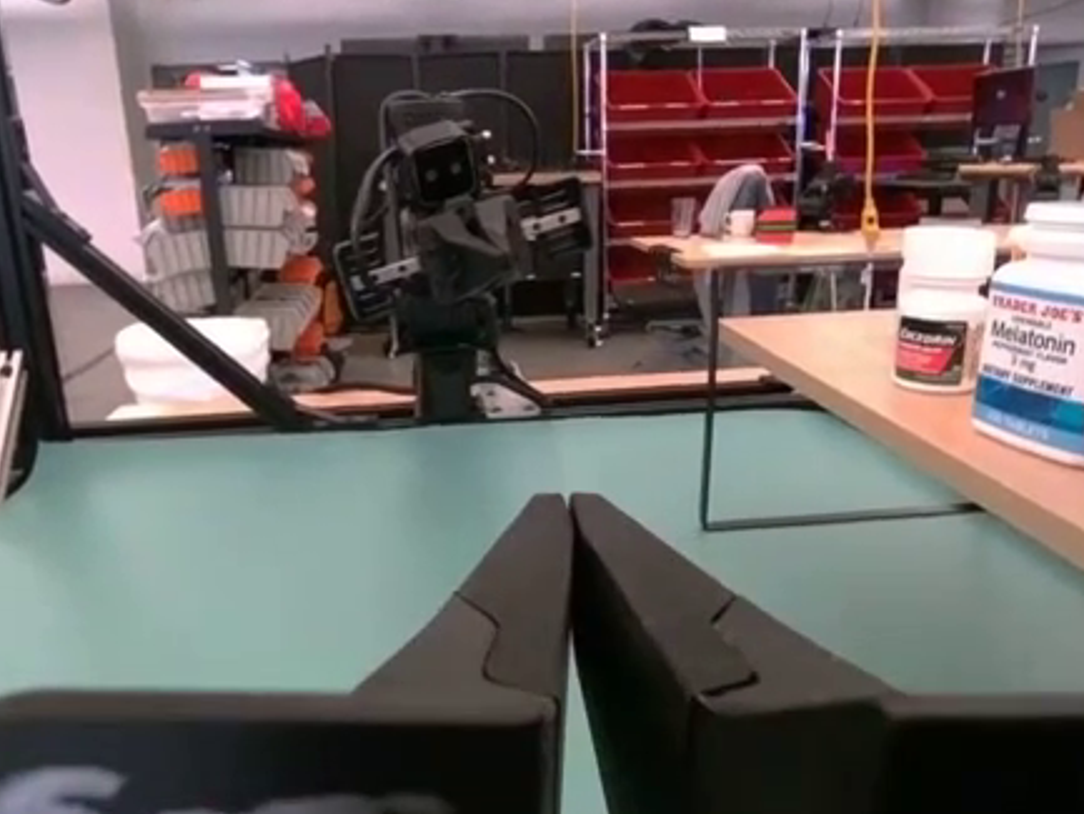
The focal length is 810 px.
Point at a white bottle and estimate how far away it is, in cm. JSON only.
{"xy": [950, 254], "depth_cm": 34.5}
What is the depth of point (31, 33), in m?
4.543
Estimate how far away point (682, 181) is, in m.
4.145
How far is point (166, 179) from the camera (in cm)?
255.2
